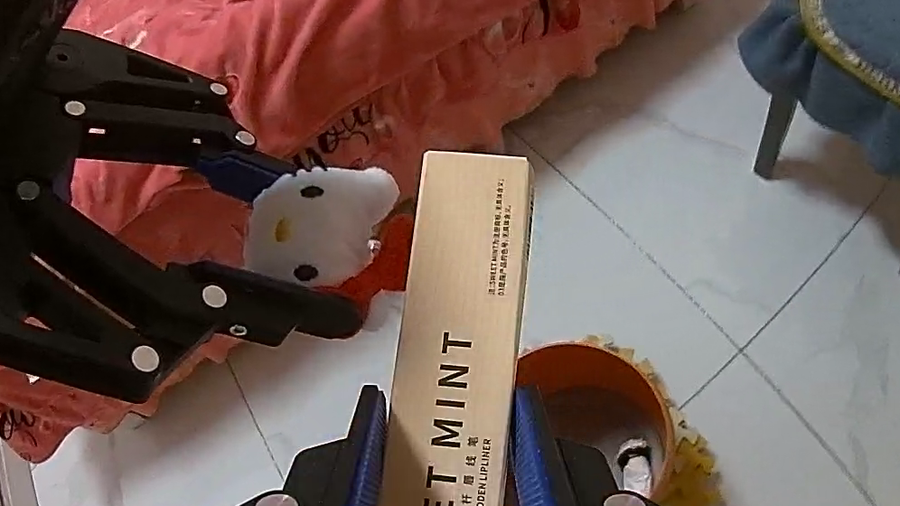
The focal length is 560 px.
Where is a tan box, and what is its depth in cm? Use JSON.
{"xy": [465, 339], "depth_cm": 11.5}
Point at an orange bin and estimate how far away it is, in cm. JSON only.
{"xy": [592, 420], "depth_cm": 74.4}
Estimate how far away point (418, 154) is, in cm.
97.0
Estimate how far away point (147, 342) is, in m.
0.118
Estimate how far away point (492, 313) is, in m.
0.116
